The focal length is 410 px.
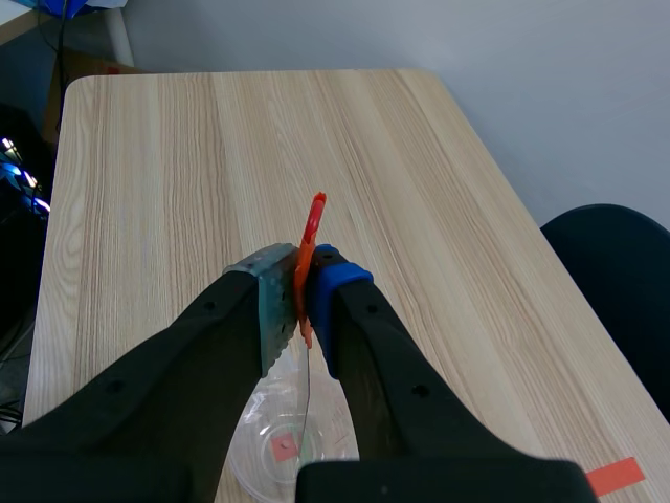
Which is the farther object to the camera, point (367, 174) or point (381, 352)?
point (367, 174)

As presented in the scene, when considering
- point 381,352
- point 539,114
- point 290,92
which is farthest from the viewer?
point 539,114

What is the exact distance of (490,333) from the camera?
449 mm

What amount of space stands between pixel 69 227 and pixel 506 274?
50.6 centimetres

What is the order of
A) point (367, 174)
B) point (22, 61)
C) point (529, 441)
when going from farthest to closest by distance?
1. point (22, 61)
2. point (367, 174)
3. point (529, 441)

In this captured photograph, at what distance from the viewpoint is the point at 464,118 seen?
666 millimetres

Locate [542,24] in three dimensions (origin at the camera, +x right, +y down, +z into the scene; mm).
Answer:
(306, -340, 613)

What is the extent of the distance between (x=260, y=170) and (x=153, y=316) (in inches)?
9.05

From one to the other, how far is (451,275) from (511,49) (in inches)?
16.35

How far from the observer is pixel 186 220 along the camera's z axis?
475 millimetres

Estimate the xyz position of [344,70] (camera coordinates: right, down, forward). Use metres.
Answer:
(0.006, -0.303, 0.694)

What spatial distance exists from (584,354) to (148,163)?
1.854ft

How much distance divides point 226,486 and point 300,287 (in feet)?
0.947

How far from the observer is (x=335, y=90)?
2.156 ft

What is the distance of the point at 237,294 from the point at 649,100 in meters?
0.782

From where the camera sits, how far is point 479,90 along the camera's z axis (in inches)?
28.35

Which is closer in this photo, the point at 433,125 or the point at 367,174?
the point at 367,174

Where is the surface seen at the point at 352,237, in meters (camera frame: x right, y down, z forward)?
(0.013, -0.014, 0.496)

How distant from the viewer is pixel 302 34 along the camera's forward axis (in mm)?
741

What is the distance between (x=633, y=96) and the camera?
0.642 meters

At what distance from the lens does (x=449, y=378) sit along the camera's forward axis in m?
0.412

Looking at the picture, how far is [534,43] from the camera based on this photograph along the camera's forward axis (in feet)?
2.085

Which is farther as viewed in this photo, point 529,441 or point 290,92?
point 290,92
